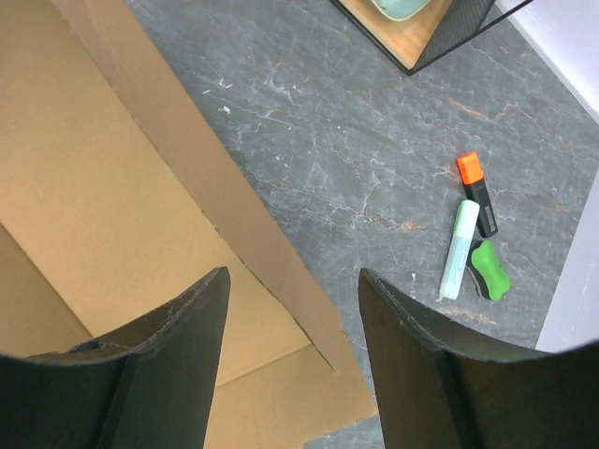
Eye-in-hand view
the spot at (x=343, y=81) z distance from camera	15.1 inches
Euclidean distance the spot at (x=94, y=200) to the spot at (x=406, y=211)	12.1 inches
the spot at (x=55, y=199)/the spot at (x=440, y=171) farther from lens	the spot at (x=440, y=171)
